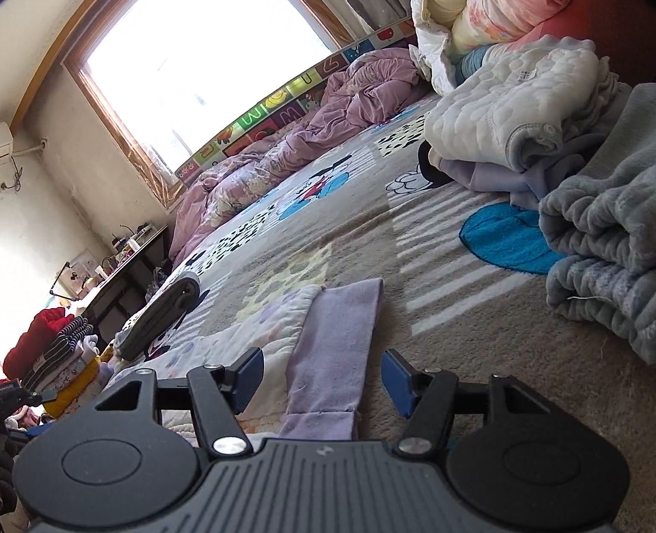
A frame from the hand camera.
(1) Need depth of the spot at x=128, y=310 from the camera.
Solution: ~78.4 in
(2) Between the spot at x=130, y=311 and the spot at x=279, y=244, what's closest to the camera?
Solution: the spot at x=279, y=244
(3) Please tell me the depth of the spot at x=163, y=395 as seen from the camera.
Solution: ~3.2 in
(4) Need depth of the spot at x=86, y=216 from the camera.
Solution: ~75.1 in
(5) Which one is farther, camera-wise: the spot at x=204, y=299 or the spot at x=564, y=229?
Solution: the spot at x=204, y=299
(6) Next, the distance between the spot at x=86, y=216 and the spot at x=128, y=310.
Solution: ~32.8 in
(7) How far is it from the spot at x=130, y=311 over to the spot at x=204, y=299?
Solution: ~77.4 in
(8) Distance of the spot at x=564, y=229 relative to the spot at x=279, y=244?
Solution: ~16.5 in
